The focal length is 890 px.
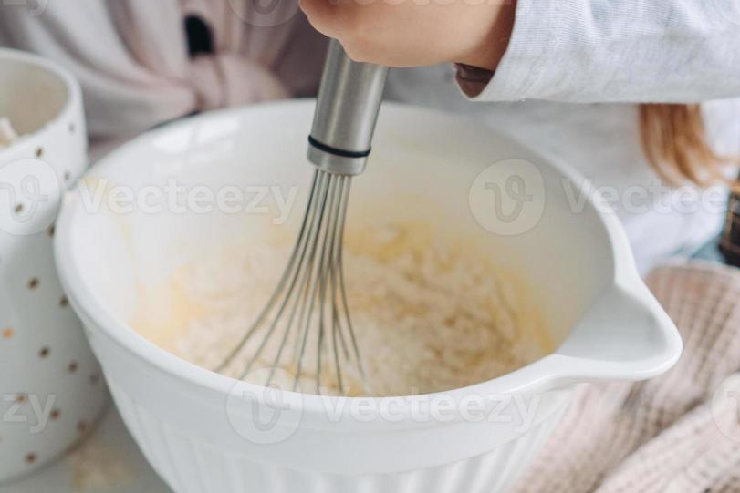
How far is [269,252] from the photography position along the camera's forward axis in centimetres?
48

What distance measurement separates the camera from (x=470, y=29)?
316 millimetres

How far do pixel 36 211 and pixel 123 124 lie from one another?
0.24 meters

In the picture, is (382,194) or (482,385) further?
(382,194)

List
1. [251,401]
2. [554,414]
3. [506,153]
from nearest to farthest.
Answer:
[251,401] → [554,414] → [506,153]

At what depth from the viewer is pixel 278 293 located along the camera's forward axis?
0.45 meters

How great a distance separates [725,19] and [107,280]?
0.28 metres

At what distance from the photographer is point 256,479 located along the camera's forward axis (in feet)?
1.07

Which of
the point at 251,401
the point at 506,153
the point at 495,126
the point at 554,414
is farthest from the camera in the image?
the point at 495,126

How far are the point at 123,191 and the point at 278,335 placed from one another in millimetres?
113

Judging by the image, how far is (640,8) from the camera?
1.09 feet

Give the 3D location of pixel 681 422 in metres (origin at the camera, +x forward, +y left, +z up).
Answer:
(0.44, -0.15, -0.08)

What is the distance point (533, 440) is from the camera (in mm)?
351

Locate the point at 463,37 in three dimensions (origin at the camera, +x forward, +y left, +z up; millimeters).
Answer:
(317, -33, 75)

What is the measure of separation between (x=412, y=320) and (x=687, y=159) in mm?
175

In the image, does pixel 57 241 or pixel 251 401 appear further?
pixel 57 241

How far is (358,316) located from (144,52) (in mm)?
254

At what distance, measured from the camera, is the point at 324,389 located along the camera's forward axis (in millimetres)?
429

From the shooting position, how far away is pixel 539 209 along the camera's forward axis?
42cm

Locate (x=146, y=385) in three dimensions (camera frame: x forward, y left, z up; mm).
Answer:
(318, 81, -50)

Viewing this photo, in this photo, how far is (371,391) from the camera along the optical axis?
43 centimetres

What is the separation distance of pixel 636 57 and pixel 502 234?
0.42 feet

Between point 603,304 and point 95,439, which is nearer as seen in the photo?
point 603,304
